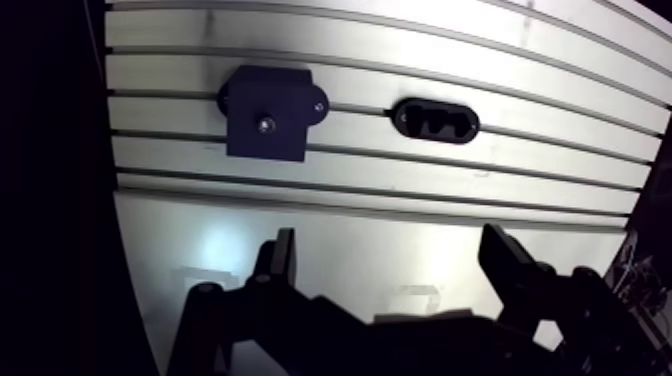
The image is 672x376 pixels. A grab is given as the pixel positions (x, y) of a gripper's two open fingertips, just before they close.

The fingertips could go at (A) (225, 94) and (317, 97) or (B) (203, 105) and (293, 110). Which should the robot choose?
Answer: A

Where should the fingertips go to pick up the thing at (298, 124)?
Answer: [[224, 109], [316, 116]]

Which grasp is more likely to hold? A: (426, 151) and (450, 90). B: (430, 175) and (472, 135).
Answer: A

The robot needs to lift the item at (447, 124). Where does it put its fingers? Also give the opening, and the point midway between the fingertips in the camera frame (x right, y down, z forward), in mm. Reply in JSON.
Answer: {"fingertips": [[434, 145], [444, 97]], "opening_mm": 57, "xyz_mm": [132, -78, 409]}

